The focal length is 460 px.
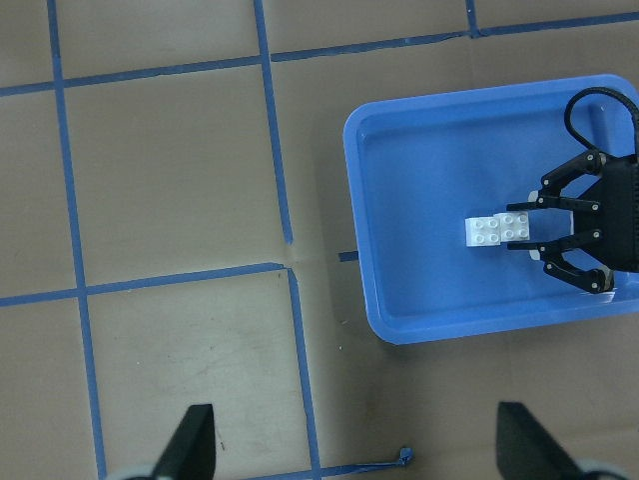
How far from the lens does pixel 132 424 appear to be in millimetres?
522

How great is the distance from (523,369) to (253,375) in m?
0.311

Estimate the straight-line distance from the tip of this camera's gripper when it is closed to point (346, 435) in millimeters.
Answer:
401

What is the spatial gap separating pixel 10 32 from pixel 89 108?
5.10 inches

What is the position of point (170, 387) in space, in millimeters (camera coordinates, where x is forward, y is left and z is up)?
(524, 174, -168)

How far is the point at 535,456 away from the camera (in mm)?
119

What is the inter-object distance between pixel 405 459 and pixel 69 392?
38.9cm

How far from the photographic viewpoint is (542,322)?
503 millimetres

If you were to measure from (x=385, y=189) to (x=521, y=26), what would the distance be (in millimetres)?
252

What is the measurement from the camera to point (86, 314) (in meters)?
0.525

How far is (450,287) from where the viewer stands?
1.749 ft

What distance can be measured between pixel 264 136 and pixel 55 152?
0.787ft

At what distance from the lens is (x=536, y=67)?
1.779 ft

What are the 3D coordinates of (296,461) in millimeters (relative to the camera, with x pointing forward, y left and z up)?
(524, 32, -252)

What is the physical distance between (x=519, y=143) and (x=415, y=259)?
182 mm

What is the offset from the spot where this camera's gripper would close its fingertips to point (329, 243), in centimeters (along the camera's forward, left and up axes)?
(37.2, 0.5, 5.4)

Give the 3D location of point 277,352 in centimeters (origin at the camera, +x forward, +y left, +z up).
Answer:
(52.7, 5.3, -12.9)

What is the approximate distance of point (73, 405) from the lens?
0.521m

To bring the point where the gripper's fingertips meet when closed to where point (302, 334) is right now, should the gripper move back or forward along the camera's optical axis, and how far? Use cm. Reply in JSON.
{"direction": "forward", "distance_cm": 36.8}

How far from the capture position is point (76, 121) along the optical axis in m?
0.531

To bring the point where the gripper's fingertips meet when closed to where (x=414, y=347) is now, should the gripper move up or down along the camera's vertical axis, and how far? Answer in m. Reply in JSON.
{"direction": "down", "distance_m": 0.066}

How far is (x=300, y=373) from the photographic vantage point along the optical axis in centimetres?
52.7
